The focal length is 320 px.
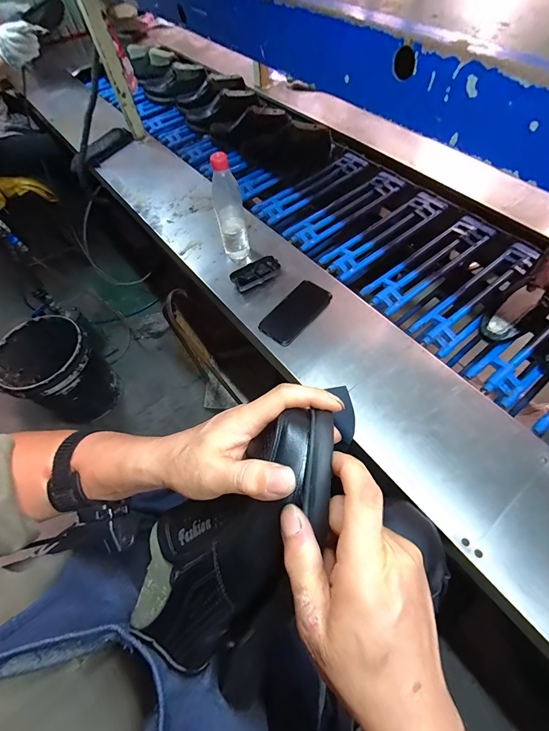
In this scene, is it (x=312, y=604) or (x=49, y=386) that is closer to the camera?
(x=312, y=604)

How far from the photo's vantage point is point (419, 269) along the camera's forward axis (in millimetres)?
796

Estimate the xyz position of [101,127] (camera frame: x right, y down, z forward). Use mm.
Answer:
(-751, -1037, 1408)

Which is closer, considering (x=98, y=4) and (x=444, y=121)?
(x=444, y=121)

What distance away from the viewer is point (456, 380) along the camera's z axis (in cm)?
58.5

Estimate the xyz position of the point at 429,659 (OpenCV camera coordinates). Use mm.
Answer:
(79, 151, 166)

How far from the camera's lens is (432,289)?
1.009 metres

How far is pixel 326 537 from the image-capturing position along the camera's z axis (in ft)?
0.657

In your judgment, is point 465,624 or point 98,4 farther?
point 465,624

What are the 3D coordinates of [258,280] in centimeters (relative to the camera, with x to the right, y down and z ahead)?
(-3.7, -19.1, 72.9)

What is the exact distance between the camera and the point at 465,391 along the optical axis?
574 mm

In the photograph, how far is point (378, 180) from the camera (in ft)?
3.228

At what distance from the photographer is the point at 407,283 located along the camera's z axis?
77.8 cm

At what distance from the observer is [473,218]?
2.856ft

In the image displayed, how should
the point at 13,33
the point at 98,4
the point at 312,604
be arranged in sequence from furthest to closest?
the point at 13,33
the point at 98,4
the point at 312,604

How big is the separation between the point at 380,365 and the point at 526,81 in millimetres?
419

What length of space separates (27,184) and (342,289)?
1.638 m

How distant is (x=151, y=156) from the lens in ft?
3.457

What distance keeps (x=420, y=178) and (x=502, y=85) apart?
0.799m

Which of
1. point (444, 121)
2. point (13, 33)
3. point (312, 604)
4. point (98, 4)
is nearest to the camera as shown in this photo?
point (312, 604)

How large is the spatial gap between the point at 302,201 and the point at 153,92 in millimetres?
950

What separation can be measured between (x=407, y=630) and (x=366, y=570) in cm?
3.4

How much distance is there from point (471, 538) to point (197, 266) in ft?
2.468
